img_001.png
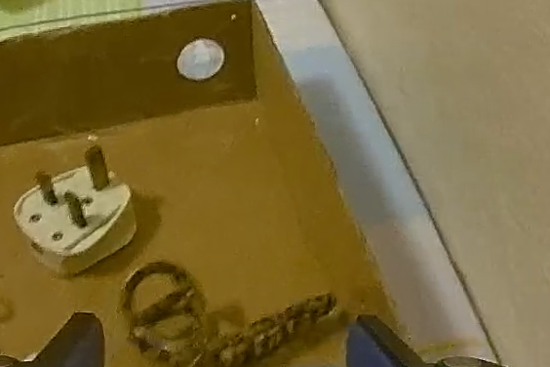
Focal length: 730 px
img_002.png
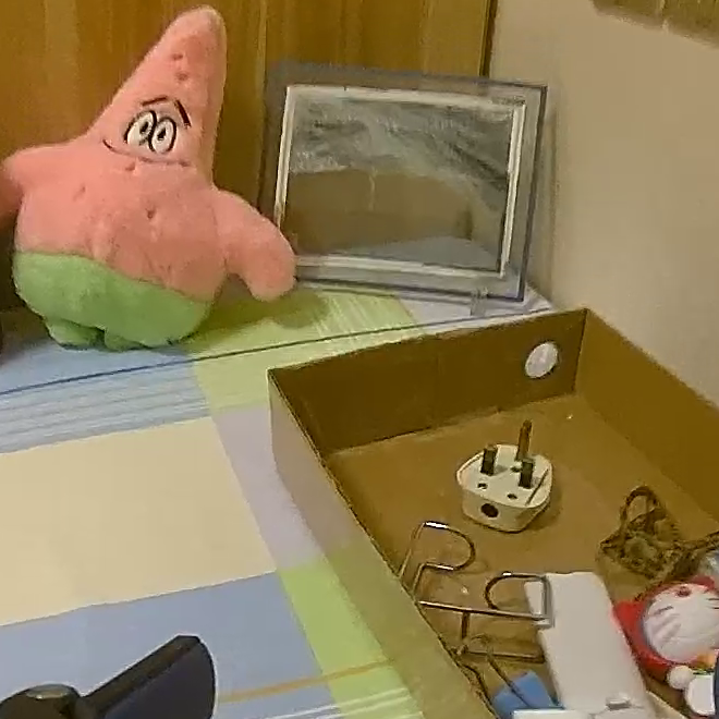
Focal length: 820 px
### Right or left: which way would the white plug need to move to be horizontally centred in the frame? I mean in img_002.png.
Left

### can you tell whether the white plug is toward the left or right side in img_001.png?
Left

